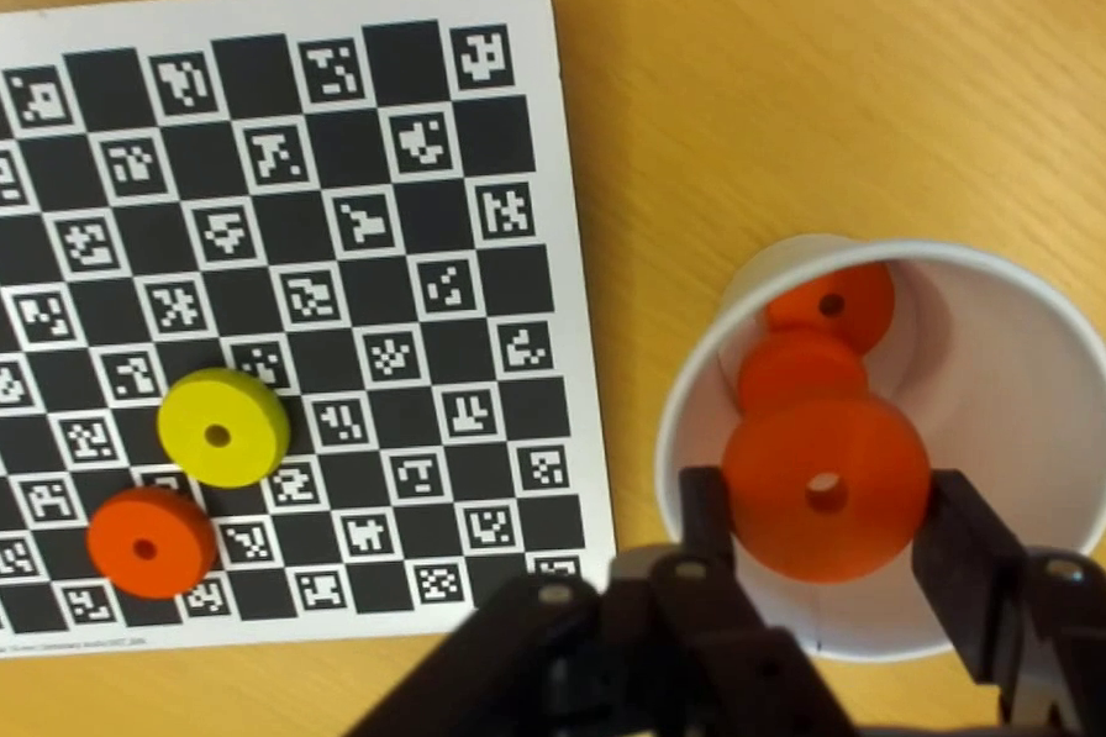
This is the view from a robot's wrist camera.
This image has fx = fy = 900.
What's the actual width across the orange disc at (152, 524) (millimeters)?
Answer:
37 mm
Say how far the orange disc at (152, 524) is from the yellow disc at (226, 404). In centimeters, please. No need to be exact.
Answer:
5 cm
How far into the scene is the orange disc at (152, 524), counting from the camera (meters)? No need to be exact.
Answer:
0.28 m
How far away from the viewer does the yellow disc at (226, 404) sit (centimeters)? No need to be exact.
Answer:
26 cm
